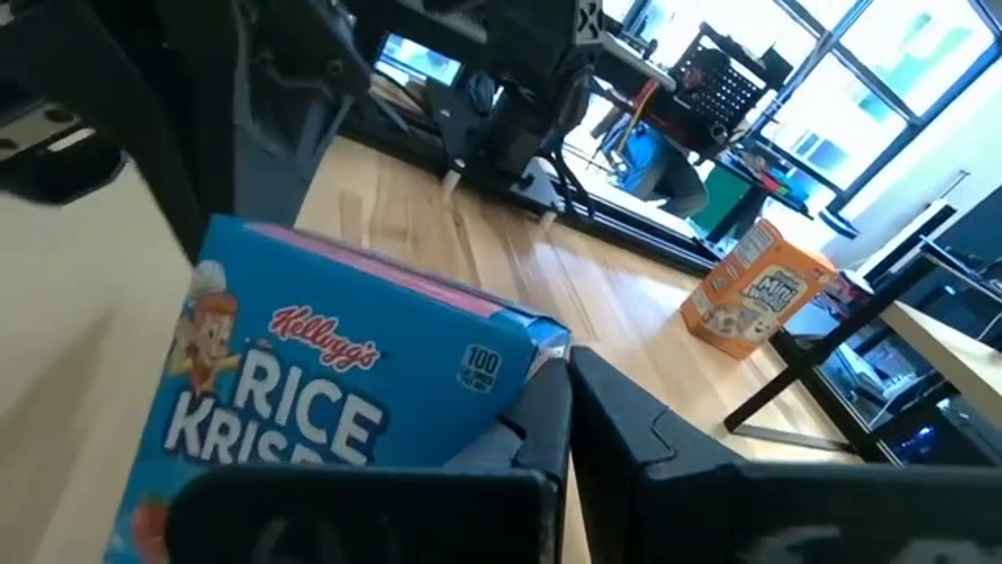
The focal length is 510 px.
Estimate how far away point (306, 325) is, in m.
0.10
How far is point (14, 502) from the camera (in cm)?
14.5
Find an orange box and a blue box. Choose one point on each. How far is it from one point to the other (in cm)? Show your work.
Orange box: pixel (767, 279), depth ~ 46.0 cm
Blue box: pixel (346, 361), depth ~ 9.8 cm
Offset across the image ~ 26.9 cm
Depth offset = 46.0 - 9.8 = 36.2 cm
Total distance = sqrt(offset across the image**2 + depth offset**2) = sqrt(26.9**2 + 36.2**2) = 45.1 cm
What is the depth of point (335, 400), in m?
0.10
